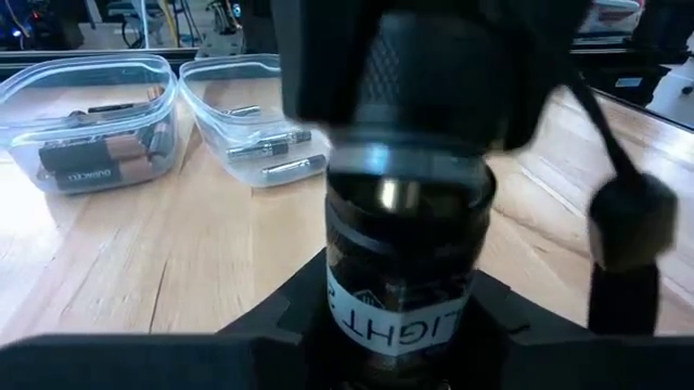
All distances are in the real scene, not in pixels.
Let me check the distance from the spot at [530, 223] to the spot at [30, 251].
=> 250 millimetres
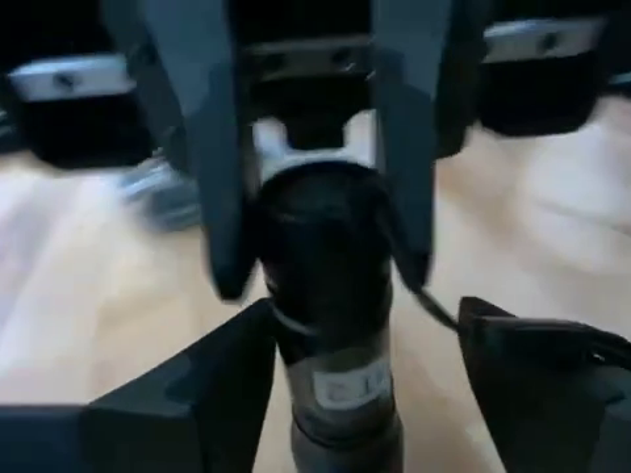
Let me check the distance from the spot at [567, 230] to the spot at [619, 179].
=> 92 millimetres
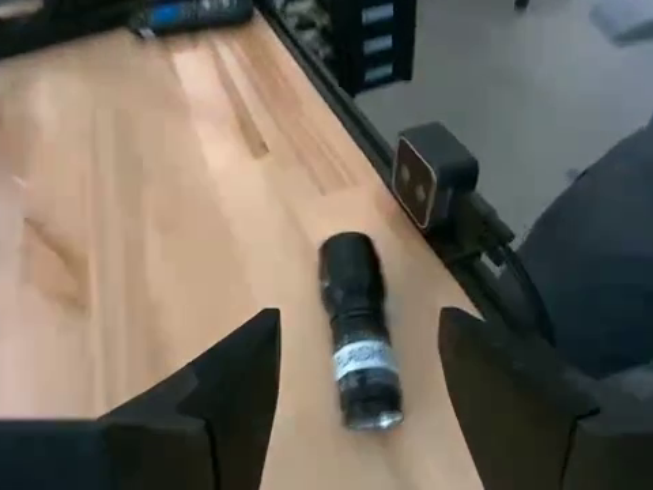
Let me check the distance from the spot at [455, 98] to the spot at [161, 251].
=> 1618 millimetres
